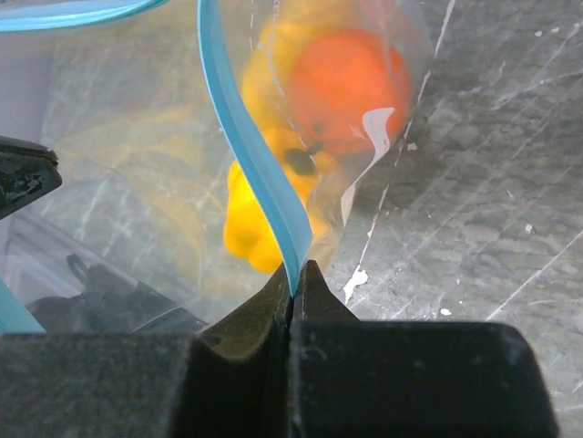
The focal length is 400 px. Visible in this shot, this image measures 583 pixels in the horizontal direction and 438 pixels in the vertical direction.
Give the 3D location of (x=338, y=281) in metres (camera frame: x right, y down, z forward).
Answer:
(0.045, 0.059, 0.373)

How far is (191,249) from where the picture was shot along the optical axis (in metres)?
0.460

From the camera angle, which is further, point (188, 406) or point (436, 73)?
point (436, 73)

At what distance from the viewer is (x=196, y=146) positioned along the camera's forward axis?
446 mm

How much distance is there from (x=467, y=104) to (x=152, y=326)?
0.413m

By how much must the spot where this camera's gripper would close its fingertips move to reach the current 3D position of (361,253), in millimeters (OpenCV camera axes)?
(61, 13, 210)

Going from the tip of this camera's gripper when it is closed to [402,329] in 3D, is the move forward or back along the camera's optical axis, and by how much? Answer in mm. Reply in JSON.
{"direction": "back", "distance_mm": 116}

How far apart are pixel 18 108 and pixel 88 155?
130 millimetres

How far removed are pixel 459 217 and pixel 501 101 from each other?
9.5 centimetres

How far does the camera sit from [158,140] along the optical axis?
47.4 cm

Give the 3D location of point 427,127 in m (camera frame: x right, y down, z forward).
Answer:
(0.114, -0.077, 0.323)

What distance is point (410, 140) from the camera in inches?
13.03

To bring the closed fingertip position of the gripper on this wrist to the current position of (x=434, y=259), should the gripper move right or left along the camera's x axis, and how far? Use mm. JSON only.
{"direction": "right", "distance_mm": 118}

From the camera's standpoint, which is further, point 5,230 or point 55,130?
point 5,230

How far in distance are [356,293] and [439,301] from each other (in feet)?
0.245

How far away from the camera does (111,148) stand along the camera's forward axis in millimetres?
514

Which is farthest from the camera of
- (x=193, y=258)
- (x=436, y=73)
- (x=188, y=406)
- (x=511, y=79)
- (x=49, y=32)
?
(x=49, y=32)

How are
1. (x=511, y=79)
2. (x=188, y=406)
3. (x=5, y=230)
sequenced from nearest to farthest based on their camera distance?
(x=188, y=406) → (x=511, y=79) → (x=5, y=230)

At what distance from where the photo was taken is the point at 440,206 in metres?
0.323

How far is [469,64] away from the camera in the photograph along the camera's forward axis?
0.996 ft

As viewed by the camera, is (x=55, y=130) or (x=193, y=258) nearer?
(x=193, y=258)

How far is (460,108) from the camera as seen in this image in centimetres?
30.9

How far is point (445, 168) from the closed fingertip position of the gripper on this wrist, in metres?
0.218

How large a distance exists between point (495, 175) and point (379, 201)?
96mm

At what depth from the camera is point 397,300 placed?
346mm

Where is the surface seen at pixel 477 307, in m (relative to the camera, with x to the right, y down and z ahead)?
(0.152, 0.072, 0.313)

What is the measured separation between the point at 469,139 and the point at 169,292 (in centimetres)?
37.0
